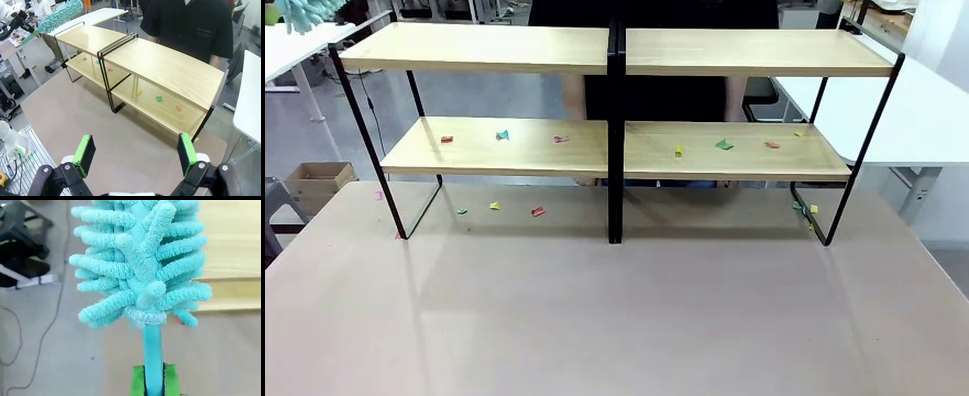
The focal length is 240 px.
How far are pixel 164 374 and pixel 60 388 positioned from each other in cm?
153.6

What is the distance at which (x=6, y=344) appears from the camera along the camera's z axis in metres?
1.661

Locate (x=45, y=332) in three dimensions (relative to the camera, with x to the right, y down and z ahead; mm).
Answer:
(-582, 225, 1594)

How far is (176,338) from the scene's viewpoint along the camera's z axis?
21.70 inches

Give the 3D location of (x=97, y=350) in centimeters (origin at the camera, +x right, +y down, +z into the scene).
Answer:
(-20.7, 32.2, 147.7)

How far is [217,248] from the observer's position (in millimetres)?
230

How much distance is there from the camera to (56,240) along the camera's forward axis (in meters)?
1.743

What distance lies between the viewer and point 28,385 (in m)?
1.544

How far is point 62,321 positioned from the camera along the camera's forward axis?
157.9 cm

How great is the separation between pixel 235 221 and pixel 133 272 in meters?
0.180

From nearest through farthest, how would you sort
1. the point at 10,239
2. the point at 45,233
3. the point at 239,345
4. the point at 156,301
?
the point at 156,301, the point at 239,345, the point at 10,239, the point at 45,233

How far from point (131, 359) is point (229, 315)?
0.835ft

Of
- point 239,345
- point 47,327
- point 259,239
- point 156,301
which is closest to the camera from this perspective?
point 156,301

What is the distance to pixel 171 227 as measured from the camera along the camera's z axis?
0.107 meters

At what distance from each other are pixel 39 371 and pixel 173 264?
1.656m

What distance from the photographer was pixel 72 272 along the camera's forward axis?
64.70 inches

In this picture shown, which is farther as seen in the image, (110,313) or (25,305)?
(25,305)

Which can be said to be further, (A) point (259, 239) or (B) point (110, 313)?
(A) point (259, 239)

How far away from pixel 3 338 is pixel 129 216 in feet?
6.177

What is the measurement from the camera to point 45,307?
163.7 centimetres

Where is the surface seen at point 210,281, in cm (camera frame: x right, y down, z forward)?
(7.9, -1.7, 23.3)

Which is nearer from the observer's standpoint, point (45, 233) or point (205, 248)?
point (205, 248)
